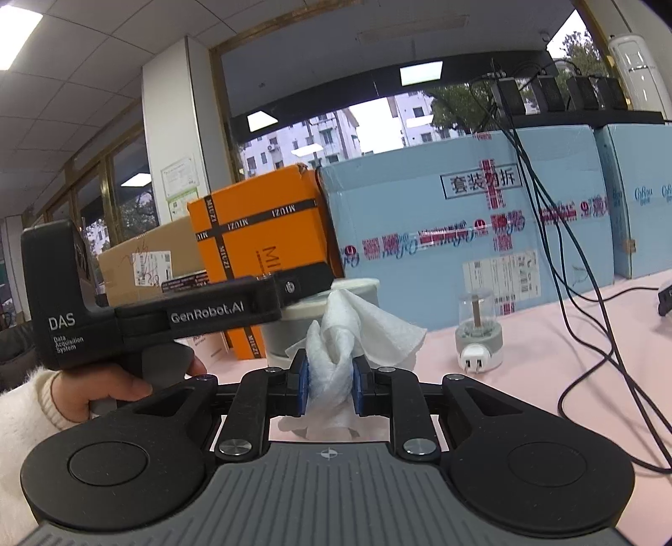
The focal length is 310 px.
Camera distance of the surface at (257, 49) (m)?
2.251 meters

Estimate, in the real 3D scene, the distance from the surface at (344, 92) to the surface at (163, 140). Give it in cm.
238.9 centimeters

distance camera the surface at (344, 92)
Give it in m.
3.336 meters

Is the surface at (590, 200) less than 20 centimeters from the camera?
Nope

